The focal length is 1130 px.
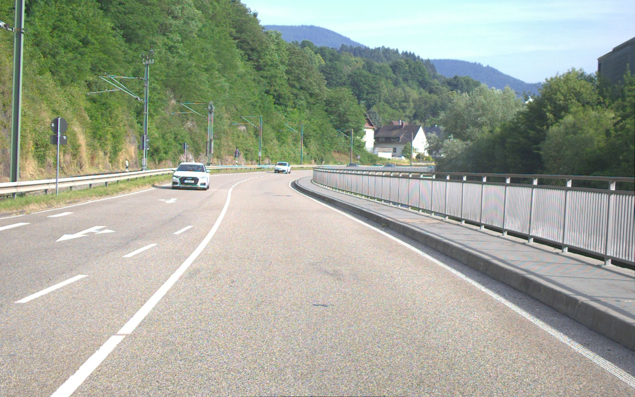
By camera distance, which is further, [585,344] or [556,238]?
[556,238]

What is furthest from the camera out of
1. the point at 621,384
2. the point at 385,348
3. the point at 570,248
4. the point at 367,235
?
the point at 367,235

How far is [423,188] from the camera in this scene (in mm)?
34738

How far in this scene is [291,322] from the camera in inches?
402

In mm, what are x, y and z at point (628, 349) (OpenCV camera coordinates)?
(2497, 1231, 9038)

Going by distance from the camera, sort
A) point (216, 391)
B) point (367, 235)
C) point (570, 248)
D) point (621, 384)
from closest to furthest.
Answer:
point (216, 391) → point (621, 384) → point (570, 248) → point (367, 235)

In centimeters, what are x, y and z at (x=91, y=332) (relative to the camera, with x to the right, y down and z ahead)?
(-190, 116, 962)

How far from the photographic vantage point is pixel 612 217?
15.7m

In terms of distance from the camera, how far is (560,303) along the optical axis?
466 inches

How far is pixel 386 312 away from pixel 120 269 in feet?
15.8

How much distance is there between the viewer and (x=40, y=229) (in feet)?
71.5

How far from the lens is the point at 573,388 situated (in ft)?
24.7

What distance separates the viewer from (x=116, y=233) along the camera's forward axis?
21182mm

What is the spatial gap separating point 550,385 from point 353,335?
244cm

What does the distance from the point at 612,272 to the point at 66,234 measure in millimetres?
10799

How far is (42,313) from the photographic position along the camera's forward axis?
421 inches

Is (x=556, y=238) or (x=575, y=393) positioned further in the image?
(x=556, y=238)

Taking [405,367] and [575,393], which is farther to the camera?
[405,367]

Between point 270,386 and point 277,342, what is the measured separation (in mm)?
1762

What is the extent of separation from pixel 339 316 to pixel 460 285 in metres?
3.10

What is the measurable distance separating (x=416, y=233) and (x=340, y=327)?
12668 millimetres

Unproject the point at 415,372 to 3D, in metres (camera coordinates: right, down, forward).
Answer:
(0.71, 1.26, 8.07)

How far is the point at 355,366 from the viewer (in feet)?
26.9
